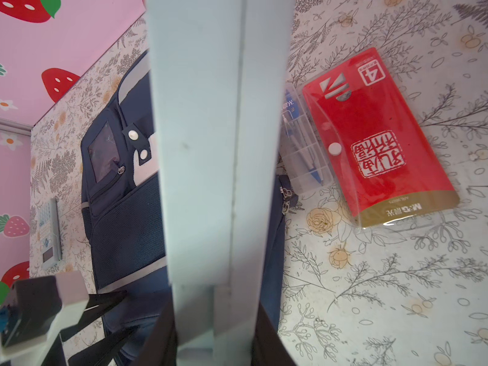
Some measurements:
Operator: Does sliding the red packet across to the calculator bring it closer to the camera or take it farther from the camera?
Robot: farther
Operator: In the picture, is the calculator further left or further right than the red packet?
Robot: left
